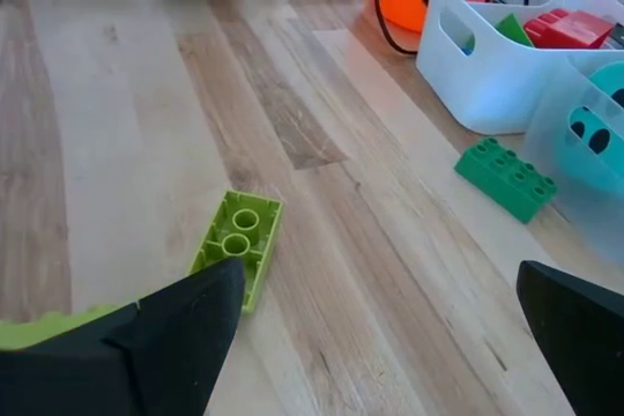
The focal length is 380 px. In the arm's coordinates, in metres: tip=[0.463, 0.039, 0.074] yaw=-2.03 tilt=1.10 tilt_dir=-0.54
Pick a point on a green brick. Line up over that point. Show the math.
Green brick: at (507, 179)
Where the gripper would land: (341, 373)
Error right in the image ≈ 0.111 m
Error up in the image ≈ 0.129 m
Image right, in the arm's axes = (cos(yaw), sin(yaw)) = (cos(-2.03), sin(-2.03)) = (-0.443, -0.896)
Image up, in the arm's axes = (-sin(yaw), cos(yaw)) = (0.896, -0.443)
Move = error right * image right + error up * image up = 0.111 * (-0.443, -0.896) + 0.129 * (0.896, -0.443) = (0.066, -0.157) m
Goal = tip + move = (0.463, 0.039) + (0.066, -0.157) = (0.529, -0.118) m
Length of the move = sqrt(0.066^2 + (-0.157)^2) = 0.170 m
Lined up to begin with (within 0.02 m)? 0.170 >= 0.02, so no
